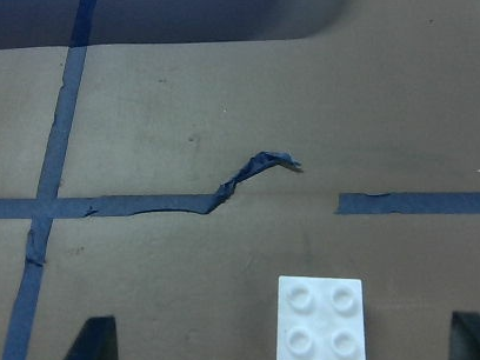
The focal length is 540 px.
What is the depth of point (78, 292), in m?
0.232
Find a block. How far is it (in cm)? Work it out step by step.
Position in the image: (320, 310)
Edge pixels: (278, 324), (364, 326)
Apparent size = sqrt((364 - 278)^2 + (326 - 324)^2) = 86 px
Real size ≈ 3.1 cm
Depth = focal length * real size / apparent size = 540 * 3.1 / 86 = 19.5 cm
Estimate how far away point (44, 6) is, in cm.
31.6
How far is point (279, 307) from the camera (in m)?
0.204
